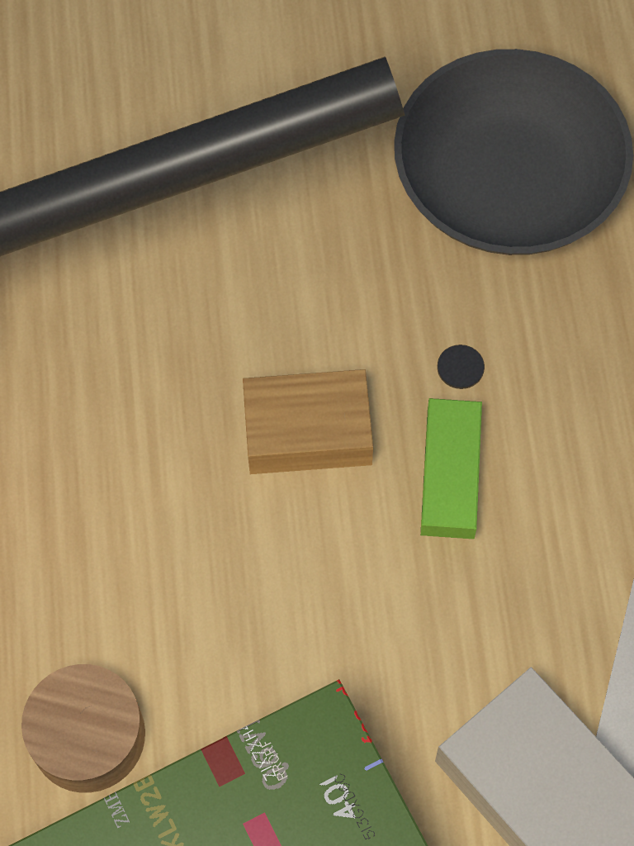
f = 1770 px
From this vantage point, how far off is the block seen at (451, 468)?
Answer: about 68.1 centimeters
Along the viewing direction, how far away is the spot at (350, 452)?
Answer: about 68.1 centimeters
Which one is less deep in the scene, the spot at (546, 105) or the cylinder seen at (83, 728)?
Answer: the cylinder seen at (83, 728)
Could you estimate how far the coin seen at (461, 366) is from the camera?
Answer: about 71.0 centimeters
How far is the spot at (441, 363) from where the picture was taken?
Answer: about 71.0 centimeters
